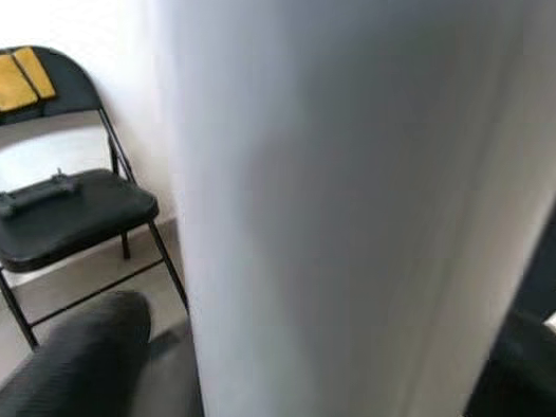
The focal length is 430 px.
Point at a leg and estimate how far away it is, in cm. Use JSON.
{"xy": [337, 252], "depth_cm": 4.7}
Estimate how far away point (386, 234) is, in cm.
4.6
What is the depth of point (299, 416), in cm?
6.3
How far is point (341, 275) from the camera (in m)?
0.048
